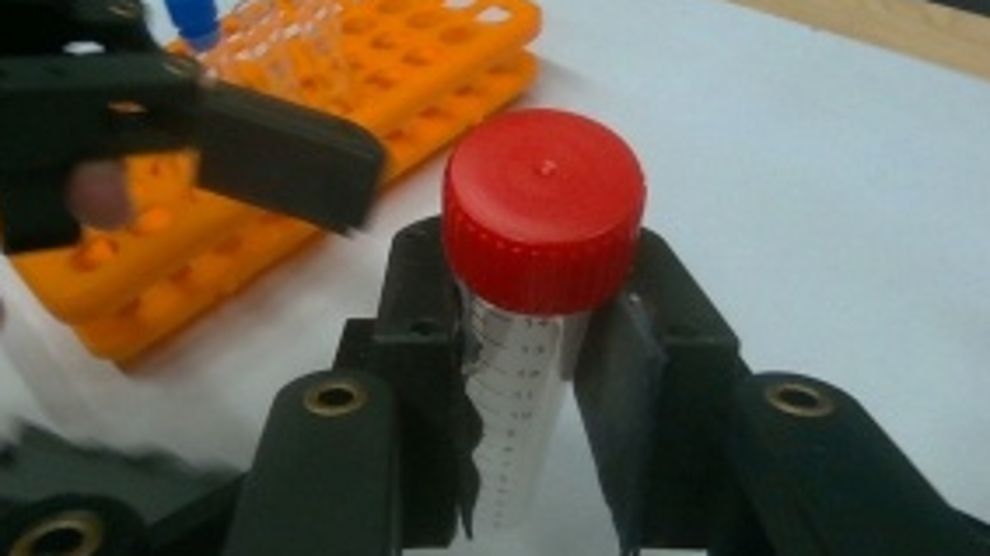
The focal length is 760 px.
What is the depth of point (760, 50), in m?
0.390
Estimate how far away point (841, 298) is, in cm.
27.5
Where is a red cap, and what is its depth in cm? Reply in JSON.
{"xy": [543, 180], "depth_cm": 7.5}
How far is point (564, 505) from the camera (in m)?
0.232
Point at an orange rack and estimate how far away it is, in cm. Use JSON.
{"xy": [425, 36], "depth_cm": 34.2}
